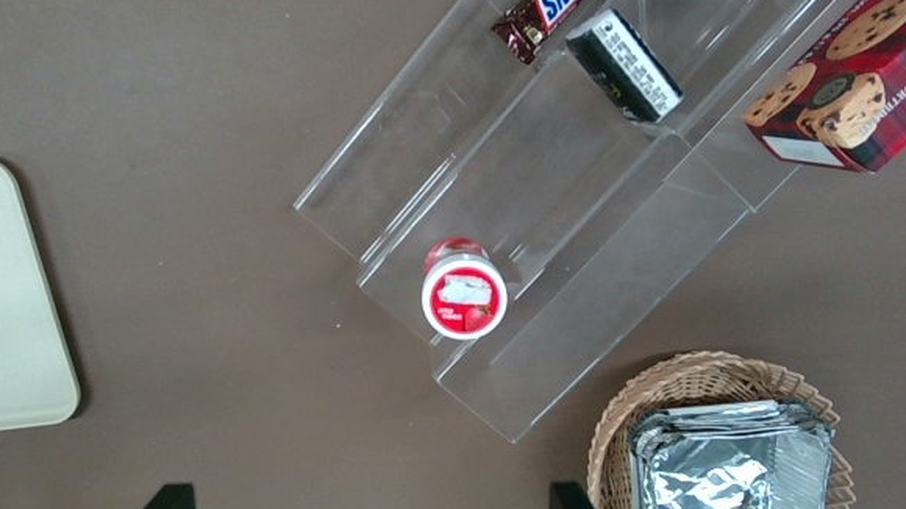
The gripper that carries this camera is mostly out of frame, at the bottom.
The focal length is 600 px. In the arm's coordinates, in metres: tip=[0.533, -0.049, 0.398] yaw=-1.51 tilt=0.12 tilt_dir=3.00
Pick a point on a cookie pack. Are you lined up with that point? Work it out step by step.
Cookie pack: pixel (834, 111)
Spot straight below the gripper: (415, 229)
Offset right in the picture ≈ 0.219 m
Offset up in the picture ≈ 0.094 m
Picture right, in the arm's axes = (cos(yaw), sin(yaw)) = (cos(-1.51), sin(-1.51)) = (0.061, -0.998)
Picture up, in the arm's axes = (-sin(yaw), cos(yaw)) = (0.998, 0.061)
Move = offset right × picture right + offset up × picture up = 0.219 × (0.061, -0.998) + 0.094 × (0.998, 0.061) = (0.107, -0.213) m
Goal = tip + move = (0.533, -0.049) + (0.107, -0.213) = (0.640, -0.262) m
Length of the move = √(0.107² + (-0.213)²) = 0.238 m
Lined up (within 0.02 m)? 0.238 ≥ 0.02, so no
